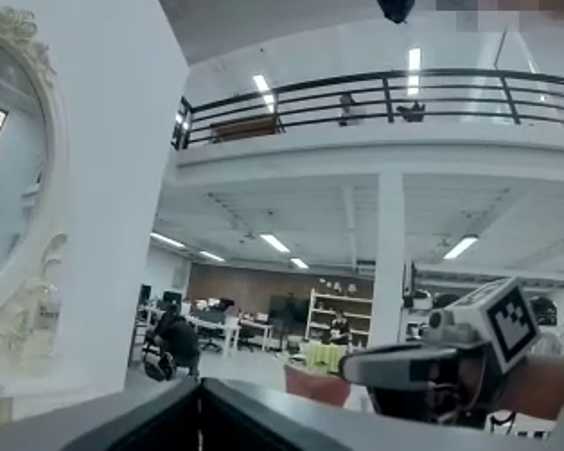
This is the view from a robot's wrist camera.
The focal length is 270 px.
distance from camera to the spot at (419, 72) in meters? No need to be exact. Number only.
3.1
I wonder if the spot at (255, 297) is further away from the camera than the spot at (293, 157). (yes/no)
yes
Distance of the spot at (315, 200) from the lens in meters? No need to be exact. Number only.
3.6
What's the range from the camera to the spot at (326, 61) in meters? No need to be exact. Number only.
4.3
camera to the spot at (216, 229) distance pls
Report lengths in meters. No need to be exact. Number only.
4.5
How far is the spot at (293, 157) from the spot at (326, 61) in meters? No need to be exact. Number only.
2.5
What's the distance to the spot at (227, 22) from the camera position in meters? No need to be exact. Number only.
3.6
